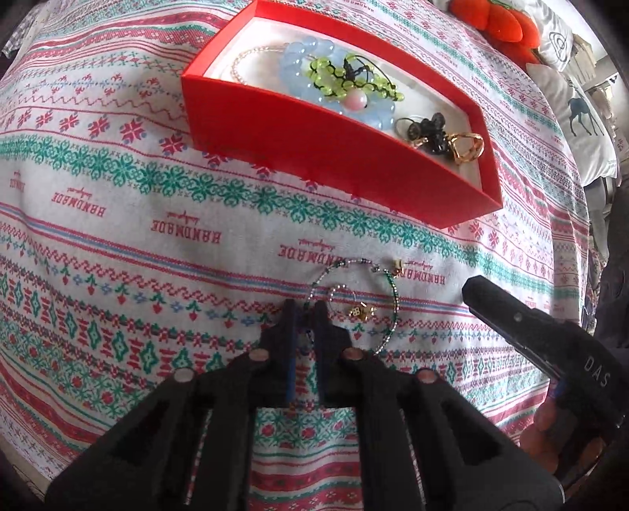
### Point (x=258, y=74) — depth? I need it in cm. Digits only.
9.9

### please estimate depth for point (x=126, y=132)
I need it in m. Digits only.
0.100

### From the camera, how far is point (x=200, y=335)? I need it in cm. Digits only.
10.5

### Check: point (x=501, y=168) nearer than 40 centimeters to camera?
yep

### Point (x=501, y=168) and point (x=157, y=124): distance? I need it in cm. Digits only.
33.1

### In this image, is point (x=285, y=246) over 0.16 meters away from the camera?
nope

